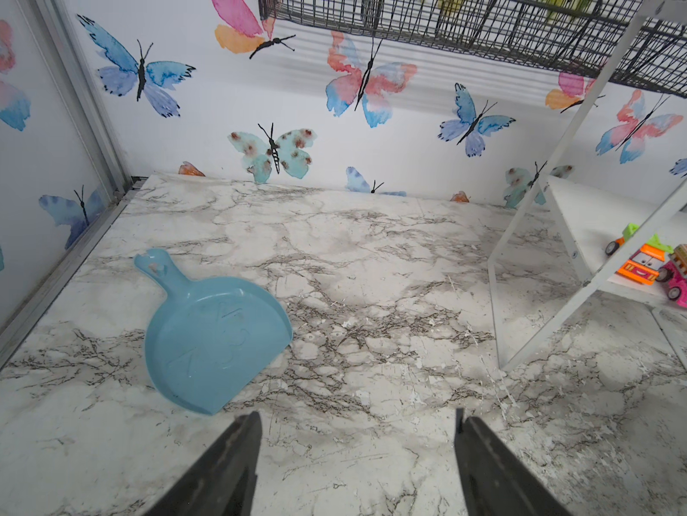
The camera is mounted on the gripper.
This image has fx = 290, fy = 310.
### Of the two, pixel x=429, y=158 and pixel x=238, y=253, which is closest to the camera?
pixel x=238, y=253

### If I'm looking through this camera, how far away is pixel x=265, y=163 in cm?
55.5 cm

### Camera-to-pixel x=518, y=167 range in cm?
58.1 cm

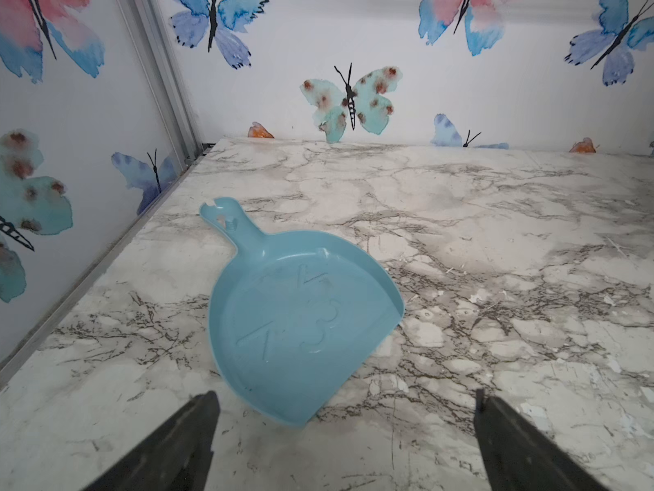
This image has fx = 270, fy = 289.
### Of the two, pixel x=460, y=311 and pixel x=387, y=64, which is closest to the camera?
pixel x=460, y=311

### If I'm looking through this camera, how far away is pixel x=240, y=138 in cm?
47.3 cm

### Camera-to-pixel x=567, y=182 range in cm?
37.1 cm

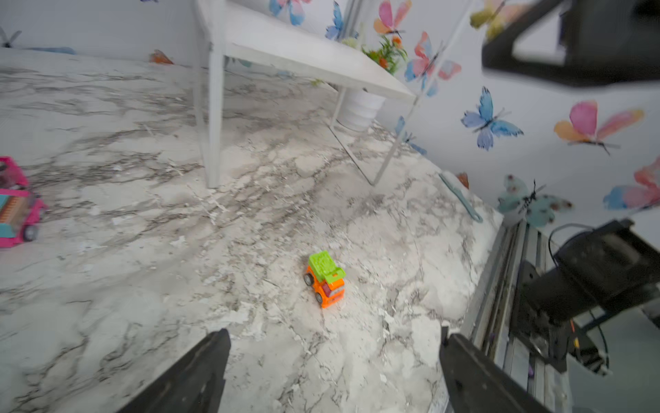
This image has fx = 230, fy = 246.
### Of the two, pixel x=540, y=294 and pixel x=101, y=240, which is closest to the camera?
pixel x=101, y=240

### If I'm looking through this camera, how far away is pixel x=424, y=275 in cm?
34.2 cm

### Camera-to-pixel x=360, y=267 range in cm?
30.8 cm

